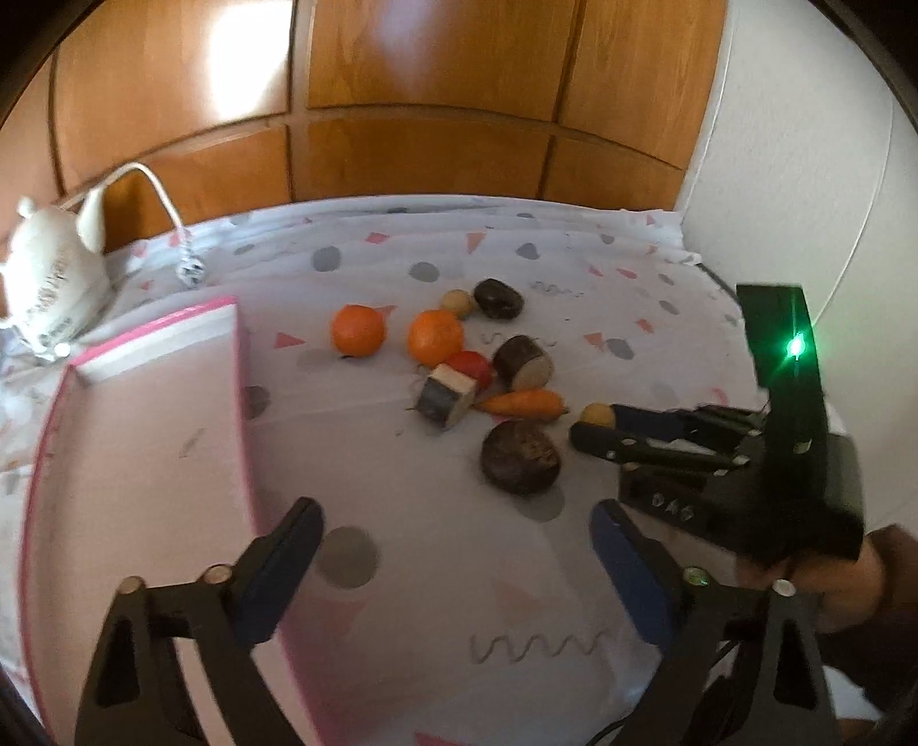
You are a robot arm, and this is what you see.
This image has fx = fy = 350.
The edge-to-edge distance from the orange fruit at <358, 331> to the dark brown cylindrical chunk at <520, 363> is 7.5 centimeters.
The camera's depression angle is 43°.
